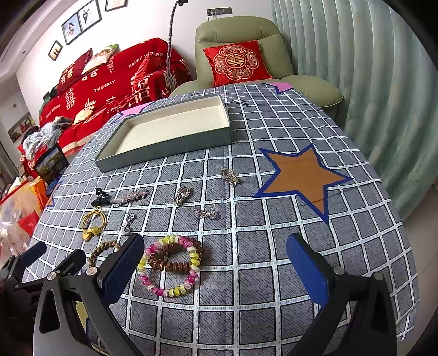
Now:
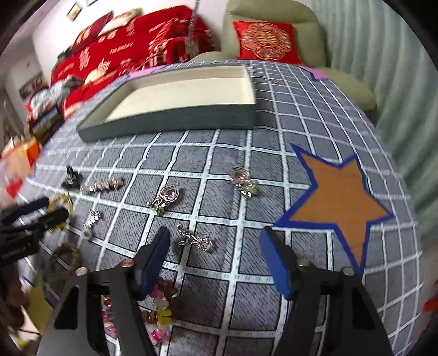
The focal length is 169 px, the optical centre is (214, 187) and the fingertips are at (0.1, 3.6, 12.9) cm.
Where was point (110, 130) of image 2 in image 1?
[125, 160]
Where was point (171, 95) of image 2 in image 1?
[166, 128]
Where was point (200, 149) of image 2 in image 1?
[198, 163]
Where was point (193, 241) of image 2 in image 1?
[204, 215]
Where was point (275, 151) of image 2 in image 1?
[248, 155]
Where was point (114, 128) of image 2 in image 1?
[128, 158]
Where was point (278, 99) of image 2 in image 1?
[248, 118]
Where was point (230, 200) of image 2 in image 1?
[223, 189]
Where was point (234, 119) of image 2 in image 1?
[218, 139]
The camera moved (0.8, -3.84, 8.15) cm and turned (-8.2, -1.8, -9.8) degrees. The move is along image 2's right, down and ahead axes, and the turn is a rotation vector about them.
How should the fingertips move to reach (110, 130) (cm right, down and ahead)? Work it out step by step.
Same point in image 1: (125, 160)
Lens distortion: too large to triangulate
Depth by eye ≈ 20.7 cm
Right of the camera ≈ -15.5 cm
Down from the camera ≈ -8.5 cm
Offset = (right, down, depth) − fingertips = (-15.5, -8.5, 20.7) − (0.1, 3.6, 12.9) = (-15.6, -12.1, 7.8) cm
Would closing now pinch that exact spot? no
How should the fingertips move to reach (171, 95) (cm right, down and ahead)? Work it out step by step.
Same point in image 1: (166, 128)
Lens distortion: too large to triangulate
Depth by eye ≈ 27.5 cm
Right of the camera ≈ -8.0 cm
Down from the camera ≈ -17.0 cm
Offset = (right, down, depth) − fingertips = (-8.0, -17.0, 27.5) − (0.1, 3.6, 12.9) = (-8.1, -20.6, 14.6) cm
Would closing now pinch that exact spot? no
